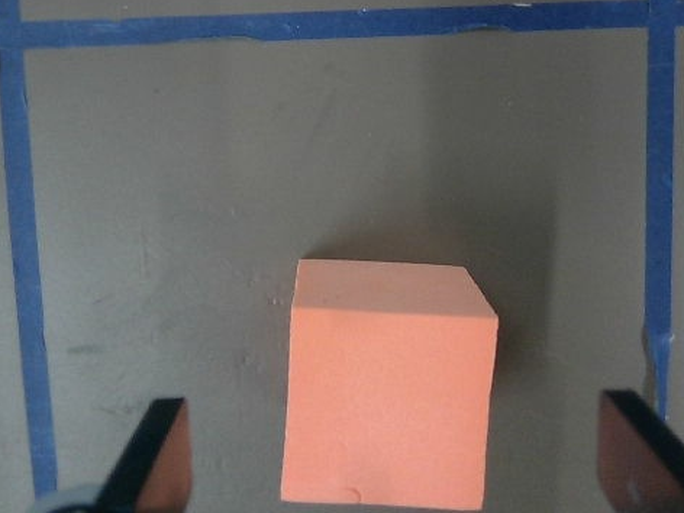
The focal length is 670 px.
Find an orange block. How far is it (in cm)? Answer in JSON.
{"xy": [391, 339], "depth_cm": 19.1}
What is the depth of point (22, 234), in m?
0.251
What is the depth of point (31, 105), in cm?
24.5
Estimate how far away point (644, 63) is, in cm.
24.1
